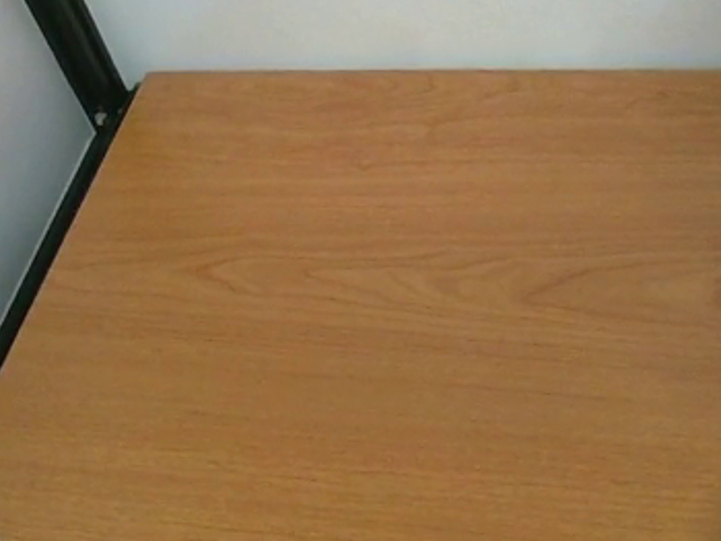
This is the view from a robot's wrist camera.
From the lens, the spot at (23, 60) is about 0.597 meters away.
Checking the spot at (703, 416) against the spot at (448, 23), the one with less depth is the spot at (703, 416).
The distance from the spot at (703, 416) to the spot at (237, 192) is 0.325 meters.
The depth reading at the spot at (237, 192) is 0.556 meters.
